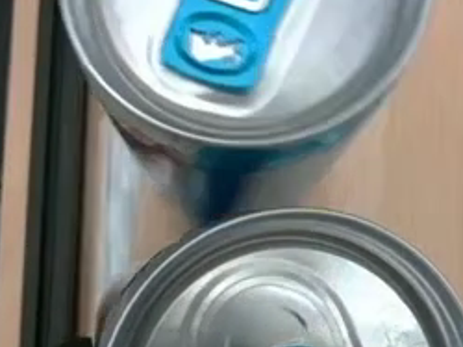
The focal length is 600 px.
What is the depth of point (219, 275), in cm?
8.4
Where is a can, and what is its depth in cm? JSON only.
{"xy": [247, 17], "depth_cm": 8.2}
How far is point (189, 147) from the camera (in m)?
0.086
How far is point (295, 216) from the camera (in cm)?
8.3
